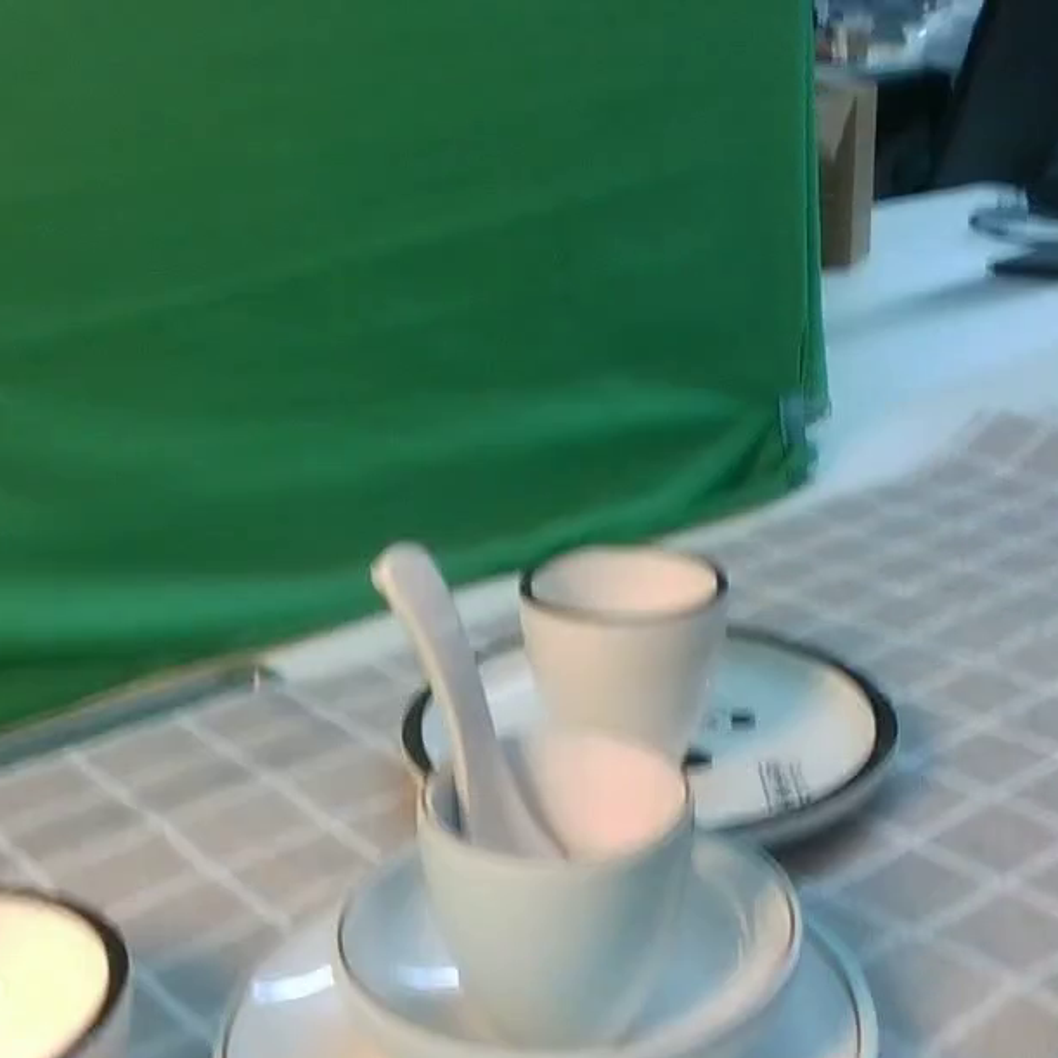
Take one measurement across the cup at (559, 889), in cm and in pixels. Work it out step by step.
Actual size: about 6.8 cm
Edge pixels: (426, 889), (684, 889)
Apparent size = 684 - 426 = 258 px
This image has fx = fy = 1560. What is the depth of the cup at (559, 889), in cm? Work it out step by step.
Distance from the camera = focal length * actual size / apparent size = 1560 * 6.8 / 258 = 41.1 cm
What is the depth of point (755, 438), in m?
0.92
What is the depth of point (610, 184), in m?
0.80
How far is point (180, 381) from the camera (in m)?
0.68
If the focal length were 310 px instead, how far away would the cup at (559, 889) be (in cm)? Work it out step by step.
Distance from the camera = focal length * actual size / apparent size = 310 * 6.8 / 258 = 8.2 cm
